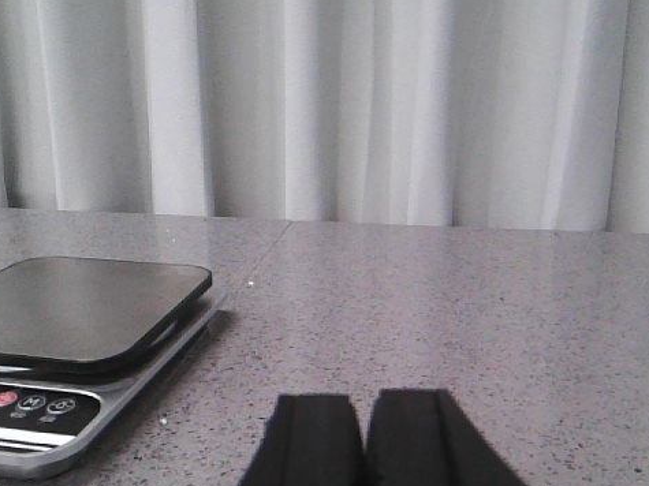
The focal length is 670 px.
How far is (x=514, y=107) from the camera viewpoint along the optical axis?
69.8 cm

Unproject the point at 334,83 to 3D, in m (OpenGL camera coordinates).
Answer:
(0.010, 0.166, -0.710)

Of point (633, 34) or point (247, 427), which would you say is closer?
point (247, 427)

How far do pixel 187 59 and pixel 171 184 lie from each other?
13.7cm

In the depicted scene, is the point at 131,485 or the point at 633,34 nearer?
the point at 131,485

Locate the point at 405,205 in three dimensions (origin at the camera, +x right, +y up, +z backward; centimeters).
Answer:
(8.8, 4.1, -72.8)

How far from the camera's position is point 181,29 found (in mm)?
698

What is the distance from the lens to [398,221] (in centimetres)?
73.3

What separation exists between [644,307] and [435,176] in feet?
0.890

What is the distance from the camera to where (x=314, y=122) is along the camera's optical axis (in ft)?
2.338

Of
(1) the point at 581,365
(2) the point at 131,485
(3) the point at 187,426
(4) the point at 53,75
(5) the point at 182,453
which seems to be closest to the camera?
(2) the point at 131,485

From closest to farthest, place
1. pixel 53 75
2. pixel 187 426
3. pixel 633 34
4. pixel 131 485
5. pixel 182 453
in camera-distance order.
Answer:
pixel 131 485 < pixel 182 453 < pixel 187 426 < pixel 633 34 < pixel 53 75

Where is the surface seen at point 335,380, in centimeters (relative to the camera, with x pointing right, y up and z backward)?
(0.6, -7.9, -38.7)

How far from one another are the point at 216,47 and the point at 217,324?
367 millimetres

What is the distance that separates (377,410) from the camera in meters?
0.102

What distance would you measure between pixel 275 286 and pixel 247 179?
0.255 m

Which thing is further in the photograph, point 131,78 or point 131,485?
point 131,78

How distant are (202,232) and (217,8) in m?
0.232

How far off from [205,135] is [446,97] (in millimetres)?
256

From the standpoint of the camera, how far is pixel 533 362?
41.2cm

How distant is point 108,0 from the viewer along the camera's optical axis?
73.3 centimetres

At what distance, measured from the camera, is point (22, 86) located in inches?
30.30

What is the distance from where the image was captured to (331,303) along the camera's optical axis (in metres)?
0.501
